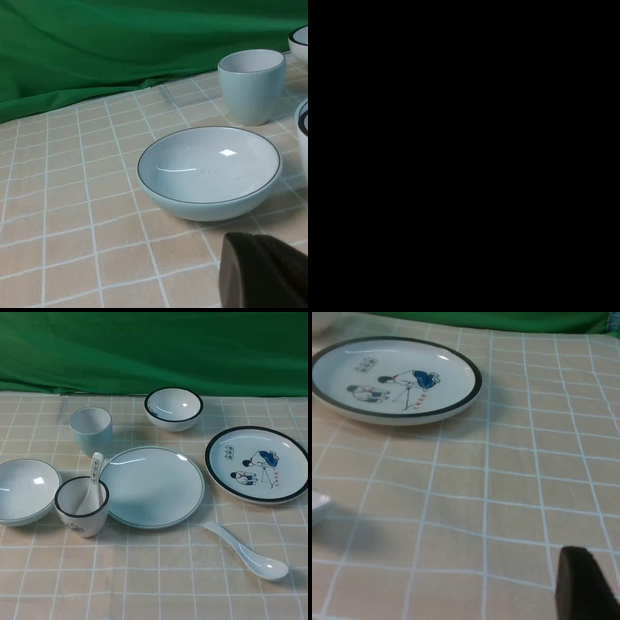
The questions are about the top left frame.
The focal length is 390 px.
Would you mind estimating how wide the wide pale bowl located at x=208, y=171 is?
About 12.0cm.

